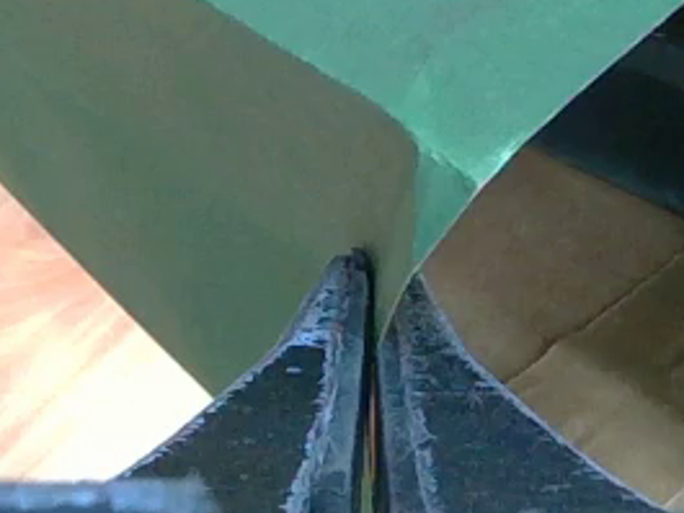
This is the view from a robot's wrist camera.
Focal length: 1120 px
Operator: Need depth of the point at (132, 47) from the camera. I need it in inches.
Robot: Around 7in.
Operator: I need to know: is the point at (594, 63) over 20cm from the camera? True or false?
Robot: False
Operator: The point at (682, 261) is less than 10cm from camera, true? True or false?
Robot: False
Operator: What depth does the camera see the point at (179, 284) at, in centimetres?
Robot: I'd estimate 21cm.
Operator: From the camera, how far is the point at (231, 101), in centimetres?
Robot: It's roughly 15cm from the lens.
